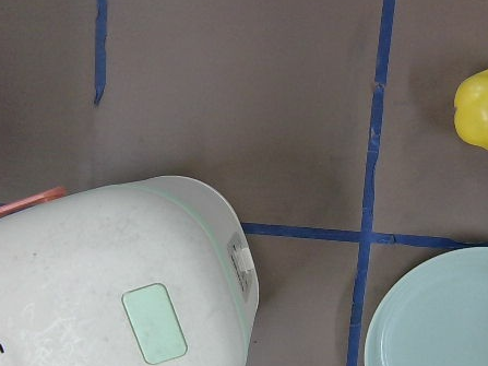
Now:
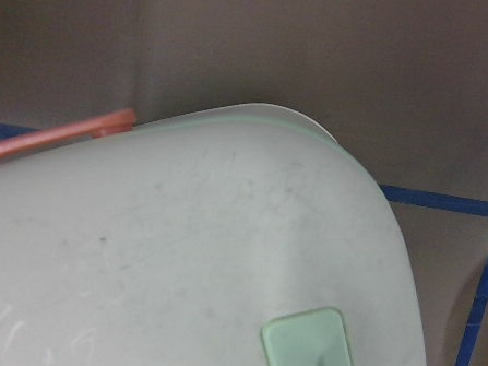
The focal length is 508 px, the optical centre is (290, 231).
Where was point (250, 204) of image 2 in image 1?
[108, 230]
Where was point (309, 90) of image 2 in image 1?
[210, 163]
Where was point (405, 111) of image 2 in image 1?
[278, 172]
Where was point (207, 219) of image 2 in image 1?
[87, 239]
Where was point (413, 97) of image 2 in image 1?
[282, 162]
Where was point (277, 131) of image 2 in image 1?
[126, 191]
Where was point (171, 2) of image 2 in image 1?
[112, 115]
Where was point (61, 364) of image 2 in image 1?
[16, 326]
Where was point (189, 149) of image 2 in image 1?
[78, 204]
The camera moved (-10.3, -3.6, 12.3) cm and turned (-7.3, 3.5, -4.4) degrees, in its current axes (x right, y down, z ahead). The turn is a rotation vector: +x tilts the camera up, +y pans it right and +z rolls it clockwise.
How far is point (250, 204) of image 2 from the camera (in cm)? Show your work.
Same point in image 1: (108, 230)
Lens distortion: small
With the camera's turn undone = (108, 230) rotated by (7.3, -3.5, 4.4) degrees = (73, 148)
Shift in x = 73 − 250 = -177 px
Pixels from centre = 73 − 290 = -217 px
Depth = (focal length × move right − pixels from centre × move ahead) / shift = (508 × (-10.3) − (-217) × 12.3) / (-177) = (-5232.4 − (-2669.1)) / (-177) = -2563.3 / (-177) = 14.5 cm
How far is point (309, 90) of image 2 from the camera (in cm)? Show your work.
Same point in image 1: (210, 163)
Lens distortion: small
With the camera's turn undone = (210, 163) rotated by (7.3, -3.5, 4.4) degrees = (183, 87)
Shift in x = 183 − 309 = -126 px
Pixels from centre = 183 − 290 = -107 px
Depth = (focal length × move right − pixels from centre × move ahead) / shift = (508 × (-10.3) − (-107) × 12.3) / (-126) = (-5232.4 − (-1316.1)) / (-126) = -3916.3 / (-126) = 31.1 cm
